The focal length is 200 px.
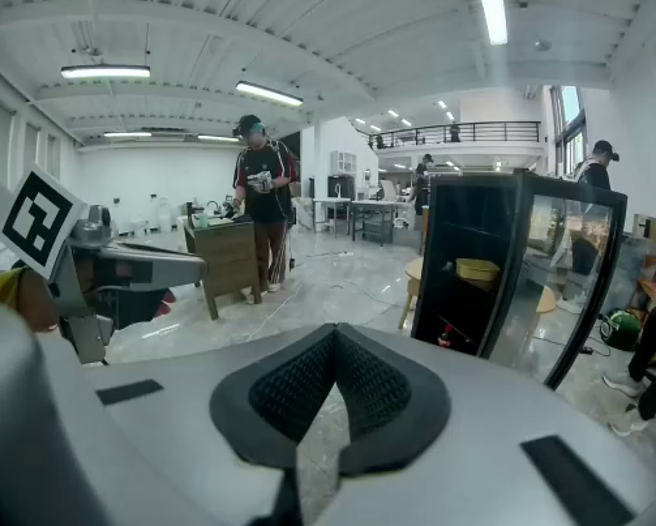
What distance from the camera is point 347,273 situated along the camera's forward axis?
2342mm

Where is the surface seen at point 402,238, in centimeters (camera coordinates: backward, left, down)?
(-338.5, -133.5, -42.6)

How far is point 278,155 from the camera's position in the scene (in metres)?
1.428

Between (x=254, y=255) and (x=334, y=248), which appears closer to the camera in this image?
(x=254, y=255)

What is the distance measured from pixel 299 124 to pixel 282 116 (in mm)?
677

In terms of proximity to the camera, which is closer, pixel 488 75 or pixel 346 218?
pixel 488 75

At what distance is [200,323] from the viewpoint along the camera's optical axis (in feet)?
4.761

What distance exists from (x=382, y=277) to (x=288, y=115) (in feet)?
13.077

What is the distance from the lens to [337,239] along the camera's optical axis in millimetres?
3705

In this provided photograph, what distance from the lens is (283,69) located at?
203.3 cm

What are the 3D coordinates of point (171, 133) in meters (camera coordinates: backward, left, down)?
(-3.726, 4.161, -3.167)

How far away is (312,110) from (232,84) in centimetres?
185.2

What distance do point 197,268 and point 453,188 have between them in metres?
0.794

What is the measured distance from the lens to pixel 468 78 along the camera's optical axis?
1.615 meters

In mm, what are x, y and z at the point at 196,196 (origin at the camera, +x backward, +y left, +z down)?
(-4930, 3827, -1795)

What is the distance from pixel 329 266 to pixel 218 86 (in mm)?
3464

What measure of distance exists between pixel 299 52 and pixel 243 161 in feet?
5.870

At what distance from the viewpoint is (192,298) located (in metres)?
1.770

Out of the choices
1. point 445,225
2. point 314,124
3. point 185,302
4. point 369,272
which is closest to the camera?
point 445,225

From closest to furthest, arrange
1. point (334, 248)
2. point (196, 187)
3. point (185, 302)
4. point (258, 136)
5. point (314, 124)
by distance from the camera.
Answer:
1. point (258, 136)
2. point (185, 302)
3. point (334, 248)
4. point (314, 124)
5. point (196, 187)

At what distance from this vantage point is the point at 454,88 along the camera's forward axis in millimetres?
1818

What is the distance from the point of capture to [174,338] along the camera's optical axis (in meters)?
1.248

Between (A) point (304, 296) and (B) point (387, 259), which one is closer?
(A) point (304, 296)
